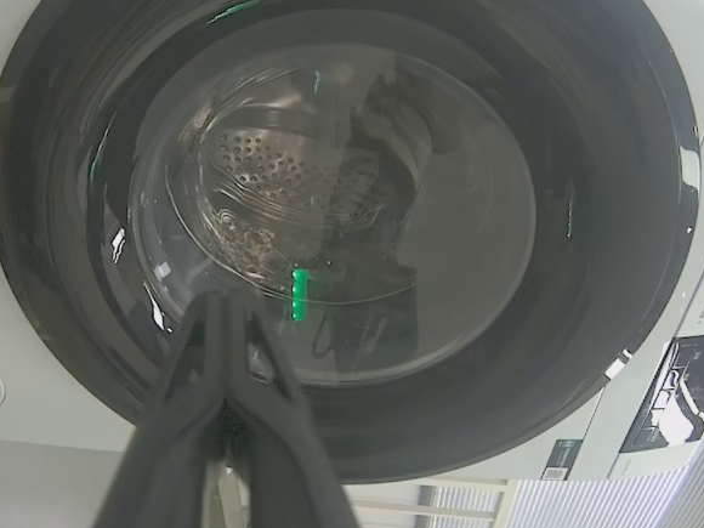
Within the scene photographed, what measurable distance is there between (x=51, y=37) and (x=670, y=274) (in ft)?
1.36

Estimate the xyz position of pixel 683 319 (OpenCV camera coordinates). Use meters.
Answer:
(0.245, 0.040, 0.508)

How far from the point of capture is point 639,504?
6.915 ft

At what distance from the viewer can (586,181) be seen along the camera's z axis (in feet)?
1.34

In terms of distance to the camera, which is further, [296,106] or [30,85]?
[296,106]

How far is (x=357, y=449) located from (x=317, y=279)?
14.5 cm

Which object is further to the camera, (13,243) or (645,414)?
(645,414)

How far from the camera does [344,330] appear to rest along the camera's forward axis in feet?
1.73

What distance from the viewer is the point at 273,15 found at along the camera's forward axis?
34.0 cm

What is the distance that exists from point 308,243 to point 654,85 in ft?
0.86

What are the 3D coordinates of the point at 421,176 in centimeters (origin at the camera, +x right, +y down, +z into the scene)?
(5.0, -6.4, 45.5)

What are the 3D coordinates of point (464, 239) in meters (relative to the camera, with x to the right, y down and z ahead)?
(0.081, -0.019, 0.474)

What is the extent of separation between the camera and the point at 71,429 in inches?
23.72

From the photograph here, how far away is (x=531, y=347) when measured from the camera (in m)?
0.49

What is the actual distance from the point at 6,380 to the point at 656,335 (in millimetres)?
569

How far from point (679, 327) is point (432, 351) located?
0.601 ft

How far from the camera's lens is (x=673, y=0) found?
350 mm

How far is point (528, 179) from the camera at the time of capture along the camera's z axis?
0.43 meters

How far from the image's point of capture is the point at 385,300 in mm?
517

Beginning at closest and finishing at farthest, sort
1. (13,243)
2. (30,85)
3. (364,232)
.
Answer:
(30,85), (13,243), (364,232)

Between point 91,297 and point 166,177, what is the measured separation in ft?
0.36

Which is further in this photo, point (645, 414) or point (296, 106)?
point (645, 414)

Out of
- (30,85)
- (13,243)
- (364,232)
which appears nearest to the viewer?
(30,85)
